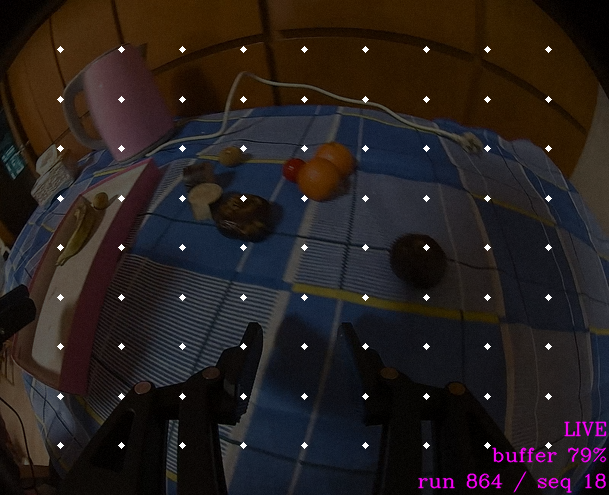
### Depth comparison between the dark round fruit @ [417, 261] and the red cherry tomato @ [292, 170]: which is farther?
the red cherry tomato

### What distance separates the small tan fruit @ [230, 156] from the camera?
0.244 m

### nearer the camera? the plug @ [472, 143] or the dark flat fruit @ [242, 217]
the dark flat fruit

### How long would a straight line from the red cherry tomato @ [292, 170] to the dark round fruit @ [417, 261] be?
0.146 m

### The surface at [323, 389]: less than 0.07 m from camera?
no

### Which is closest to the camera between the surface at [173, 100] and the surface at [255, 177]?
the surface at [255, 177]

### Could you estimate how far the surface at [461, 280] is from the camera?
0.151 m

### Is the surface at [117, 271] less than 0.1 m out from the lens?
no

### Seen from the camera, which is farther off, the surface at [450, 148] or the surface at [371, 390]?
the surface at [450, 148]

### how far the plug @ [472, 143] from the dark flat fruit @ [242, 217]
0.350 m

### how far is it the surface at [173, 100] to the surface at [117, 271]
0.474 m

